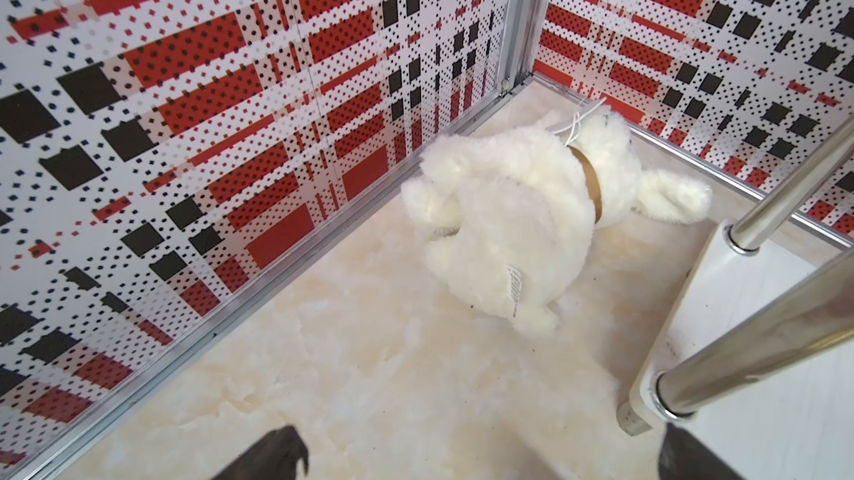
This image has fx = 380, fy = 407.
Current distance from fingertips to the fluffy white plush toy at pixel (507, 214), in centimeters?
Estimated at 17.6 cm.
